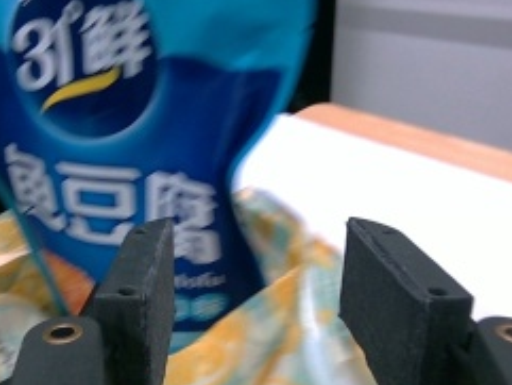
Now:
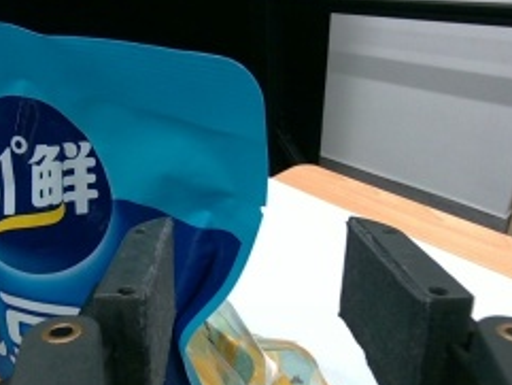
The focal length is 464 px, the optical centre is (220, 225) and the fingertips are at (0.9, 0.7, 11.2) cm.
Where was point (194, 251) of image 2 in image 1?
[239, 93]
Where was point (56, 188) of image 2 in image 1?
[107, 52]
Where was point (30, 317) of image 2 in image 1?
[88, 184]
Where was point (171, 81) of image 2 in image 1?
out of view
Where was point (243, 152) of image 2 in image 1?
out of view
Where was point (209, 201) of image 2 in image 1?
[253, 39]
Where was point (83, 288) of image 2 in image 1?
[137, 149]
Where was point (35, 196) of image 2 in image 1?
[87, 63]
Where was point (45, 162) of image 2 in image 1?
[97, 27]
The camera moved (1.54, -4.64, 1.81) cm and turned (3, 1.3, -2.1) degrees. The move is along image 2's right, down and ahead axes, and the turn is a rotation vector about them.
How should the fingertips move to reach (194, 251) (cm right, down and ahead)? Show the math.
In image 1: (239, 93)
Lens distortion: small
Without the rotation = (239, 93) rotated by (-3, -1.3, 2.1) degrees = (233, 120)
Parallax in y = 120 - 251 = -131 px
Pixels from centre = 120 - 225 = -105 px
Depth = (focal length * move down - pixels from centre * move ahead) / parallax = (464 * (-4.64) - (-105) * 1.81) / (-131) = (-2152.96 - (-190.05)) / (-131) = -1962.91 / (-131) = 15.0 cm
Right of the camera = (x - centre x) * depth / focal length = (194 - 220) * 15.0 / 464 = -0.8 cm
Down from the camera = (y - centre y) * depth / focal length = (251 - 225) * 15.0 / 464 = 0.8 cm
From the fingertips = (right, down, depth) - fingertips = (-0.8, 0.8, 15.0) - (0.9, 0.7, 11.2) = (-1.7, 0.1, 3.8) cm
Would closing now pinch that exact spot? no
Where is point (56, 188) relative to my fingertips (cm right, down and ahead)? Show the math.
In image 1: (107, 52)
Lens distortion: small
Without the rotation = (107, 52) rotated by (-3, -1.3, 2.1) degrees = (104, 74)
Parallax in y = 74 - 188 = -114 px
Pixels from centre = 74 - 225 = -151 px
Depth = (focal length * move down - pixels from centre * move ahead) / parallax = (464 * (-4.64) - (-151) * 1.81) / (-114) = (-2152.96 - (-273.31)) / (-114) = -1879.65 / (-114) = 16.5 cm
Right of the camera = (x - centre x) * depth / focal length = (56 - 220) * 16.5 / 464 = -5.8 cm
Down from the camera = (y - centre y) * depth / focal length = (188 - 225) * 16.5 / 464 = -1.3 cm
From the fingertips = (right, down, depth) - fingertips = (-5.8, -1.3, 16.5) - (0.9, 0.7, 11.2) = (-6.7, -2.0, 5.3) cm
Would closing now pinch that exact spot? no
